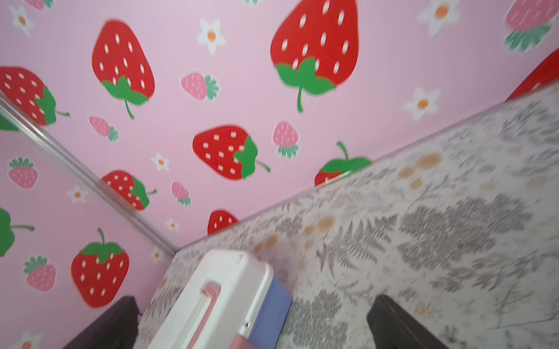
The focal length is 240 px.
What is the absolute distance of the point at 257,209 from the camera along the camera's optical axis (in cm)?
75.2

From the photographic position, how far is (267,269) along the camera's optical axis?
396 millimetres

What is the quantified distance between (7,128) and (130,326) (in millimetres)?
963

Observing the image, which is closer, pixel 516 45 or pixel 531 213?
pixel 531 213

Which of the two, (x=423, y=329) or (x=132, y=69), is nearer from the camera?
(x=423, y=329)

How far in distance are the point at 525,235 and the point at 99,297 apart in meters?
0.962

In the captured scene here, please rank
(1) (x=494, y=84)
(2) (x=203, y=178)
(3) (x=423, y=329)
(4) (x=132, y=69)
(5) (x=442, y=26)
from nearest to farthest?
(3) (x=423, y=329), (5) (x=442, y=26), (1) (x=494, y=84), (4) (x=132, y=69), (2) (x=203, y=178)

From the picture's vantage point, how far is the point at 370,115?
54.1 centimetres

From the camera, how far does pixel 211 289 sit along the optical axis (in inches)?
15.01

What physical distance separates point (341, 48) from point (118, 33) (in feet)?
1.624

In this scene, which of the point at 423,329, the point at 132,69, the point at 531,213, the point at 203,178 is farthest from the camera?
the point at 203,178

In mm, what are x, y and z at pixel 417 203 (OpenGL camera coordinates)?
(222, -44, -425)

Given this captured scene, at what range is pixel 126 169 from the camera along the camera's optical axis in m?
0.750

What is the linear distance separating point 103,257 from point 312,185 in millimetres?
706

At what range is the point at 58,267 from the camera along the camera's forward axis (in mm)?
636

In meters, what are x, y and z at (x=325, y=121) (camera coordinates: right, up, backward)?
(0.100, 0.113, -0.564)

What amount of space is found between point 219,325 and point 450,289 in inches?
11.49

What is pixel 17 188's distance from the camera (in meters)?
0.619

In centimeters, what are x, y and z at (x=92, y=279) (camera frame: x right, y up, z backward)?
(-58.0, -30.3, -69.6)

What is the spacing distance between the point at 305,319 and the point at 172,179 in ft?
1.830

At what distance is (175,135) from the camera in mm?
651

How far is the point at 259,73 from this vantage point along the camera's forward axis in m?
0.526

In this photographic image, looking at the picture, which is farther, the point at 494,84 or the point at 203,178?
the point at 203,178
